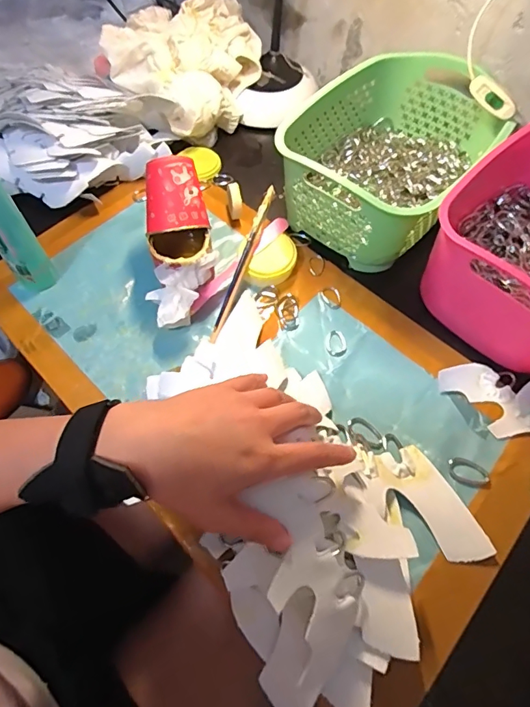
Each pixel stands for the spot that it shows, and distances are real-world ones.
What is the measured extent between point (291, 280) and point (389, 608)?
1.080ft

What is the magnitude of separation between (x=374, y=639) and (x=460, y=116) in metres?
0.575

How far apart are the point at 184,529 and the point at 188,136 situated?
0.498m

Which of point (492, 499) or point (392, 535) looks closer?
point (392, 535)

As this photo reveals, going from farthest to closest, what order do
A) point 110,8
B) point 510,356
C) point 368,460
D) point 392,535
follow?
1. point 110,8
2. point 510,356
3. point 368,460
4. point 392,535

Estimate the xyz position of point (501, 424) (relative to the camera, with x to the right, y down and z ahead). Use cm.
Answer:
(22.5, 6.5, 45.9)

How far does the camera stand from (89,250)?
53.3cm

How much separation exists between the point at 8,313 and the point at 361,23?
23.66 inches

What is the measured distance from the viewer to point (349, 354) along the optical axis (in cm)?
48.6

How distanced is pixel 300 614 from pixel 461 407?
0.245 meters

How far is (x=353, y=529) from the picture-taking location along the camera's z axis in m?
0.359

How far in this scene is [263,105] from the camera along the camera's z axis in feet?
2.127

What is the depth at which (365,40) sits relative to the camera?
0.609 meters

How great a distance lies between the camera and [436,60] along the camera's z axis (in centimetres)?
53.6

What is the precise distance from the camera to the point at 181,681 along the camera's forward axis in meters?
0.419

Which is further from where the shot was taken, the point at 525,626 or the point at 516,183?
the point at 516,183

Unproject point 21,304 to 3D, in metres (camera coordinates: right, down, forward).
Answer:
(-0.274, -0.056, 0.486)

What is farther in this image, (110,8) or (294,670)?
(110,8)

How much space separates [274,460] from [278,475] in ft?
0.048

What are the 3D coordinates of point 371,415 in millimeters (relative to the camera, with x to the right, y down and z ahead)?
(102, 58, 457)

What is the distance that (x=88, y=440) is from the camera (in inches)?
11.09

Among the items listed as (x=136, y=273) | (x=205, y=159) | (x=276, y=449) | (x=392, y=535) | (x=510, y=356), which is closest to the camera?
(x=276, y=449)

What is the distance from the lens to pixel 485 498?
0.431 metres
